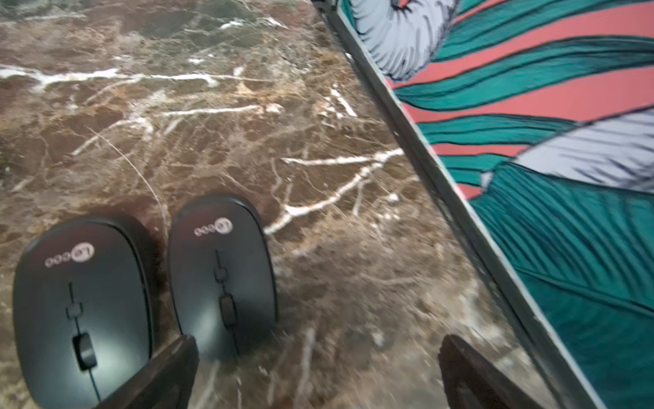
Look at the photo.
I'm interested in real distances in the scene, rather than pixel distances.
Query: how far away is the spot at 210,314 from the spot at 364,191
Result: 0.142m
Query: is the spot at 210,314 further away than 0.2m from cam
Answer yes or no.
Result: No
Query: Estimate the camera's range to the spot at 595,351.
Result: 0.217m
